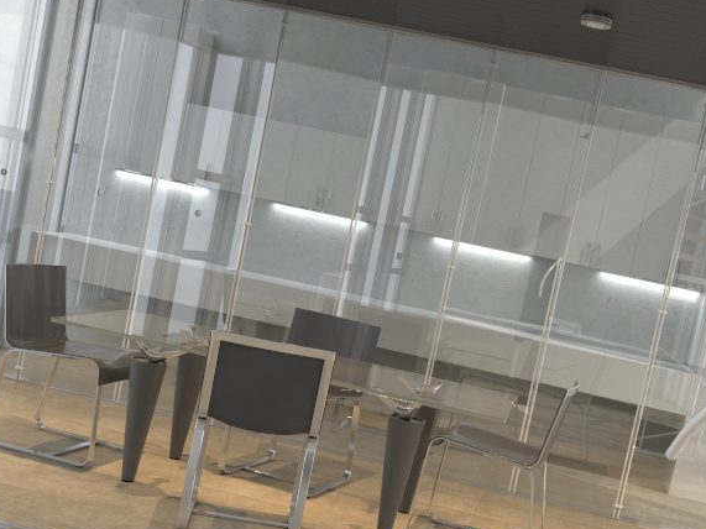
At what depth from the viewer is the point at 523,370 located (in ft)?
22.2

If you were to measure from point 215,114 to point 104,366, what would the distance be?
2.15 metres

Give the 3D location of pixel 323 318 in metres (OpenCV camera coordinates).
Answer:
(-0.17, 0.32, 6.45)

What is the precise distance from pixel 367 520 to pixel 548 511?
1457 mm

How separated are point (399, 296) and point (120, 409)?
1.93 meters

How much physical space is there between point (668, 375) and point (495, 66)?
2169 mm

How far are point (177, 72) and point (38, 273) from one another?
184 centimetres

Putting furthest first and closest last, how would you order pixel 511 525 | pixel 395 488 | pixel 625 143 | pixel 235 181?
pixel 235 181 > pixel 625 143 > pixel 511 525 > pixel 395 488

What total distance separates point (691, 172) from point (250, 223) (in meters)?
2.76

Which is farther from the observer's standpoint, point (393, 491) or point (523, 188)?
point (523, 188)

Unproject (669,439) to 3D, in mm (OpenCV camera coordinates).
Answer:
(1945, 1073, 6552)

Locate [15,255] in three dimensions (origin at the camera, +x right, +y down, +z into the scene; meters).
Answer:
(-2.19, -0.05, 7.44)

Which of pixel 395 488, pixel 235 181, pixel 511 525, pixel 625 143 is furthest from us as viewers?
pixel 235 181

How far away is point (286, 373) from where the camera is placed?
4.81 meters

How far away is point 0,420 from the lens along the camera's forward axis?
629 cm

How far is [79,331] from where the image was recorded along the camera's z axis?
24.2 feet

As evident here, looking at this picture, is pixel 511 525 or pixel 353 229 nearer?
pixel 511 525

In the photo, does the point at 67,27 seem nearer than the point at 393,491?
No

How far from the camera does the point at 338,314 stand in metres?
7.03

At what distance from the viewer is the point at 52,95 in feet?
24.2

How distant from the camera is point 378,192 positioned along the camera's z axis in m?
6.96

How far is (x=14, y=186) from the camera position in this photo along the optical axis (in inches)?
293

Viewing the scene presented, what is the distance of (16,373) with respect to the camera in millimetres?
7428
